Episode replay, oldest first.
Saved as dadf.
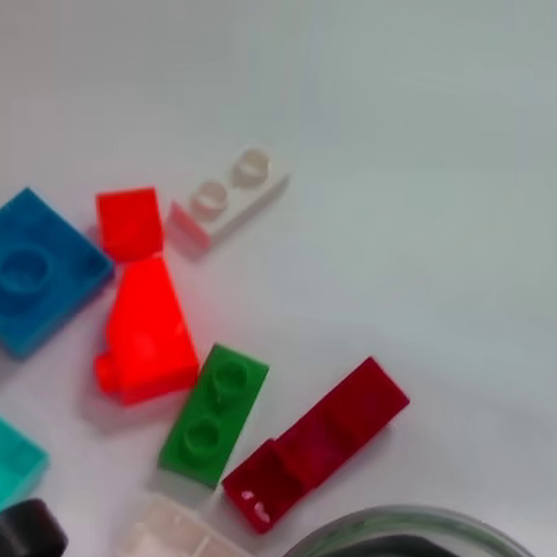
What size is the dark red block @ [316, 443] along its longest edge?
Best guess, 4.8 cm.
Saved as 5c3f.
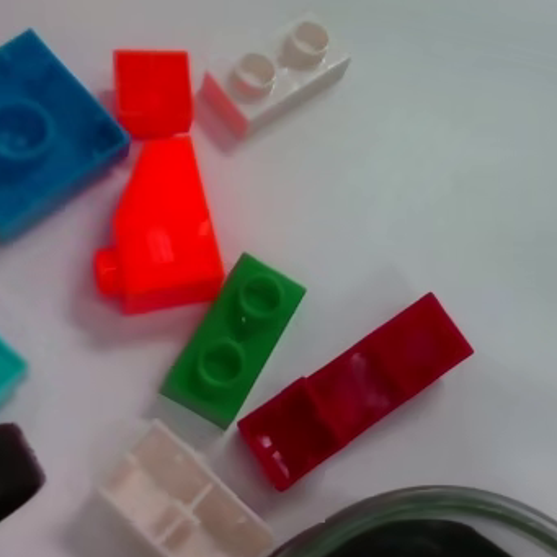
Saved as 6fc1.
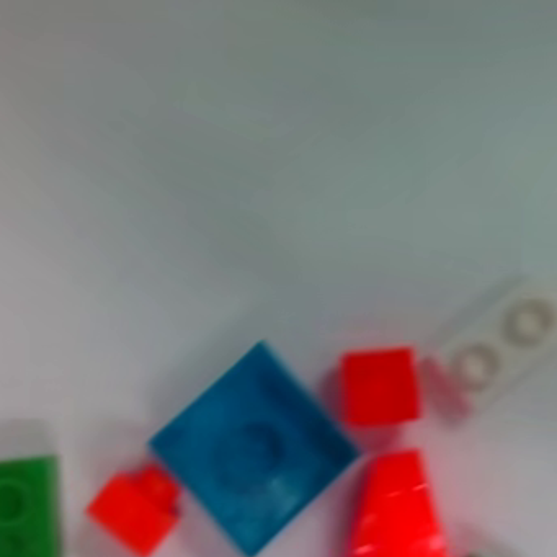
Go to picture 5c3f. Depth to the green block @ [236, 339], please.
Maybe 19.5 cm.
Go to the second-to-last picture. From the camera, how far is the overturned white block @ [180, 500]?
I'd say 18.1 cm.
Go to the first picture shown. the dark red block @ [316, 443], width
Roughly 1.5 cm.
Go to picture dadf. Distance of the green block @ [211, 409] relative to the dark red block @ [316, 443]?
Close to 2.7 cm.
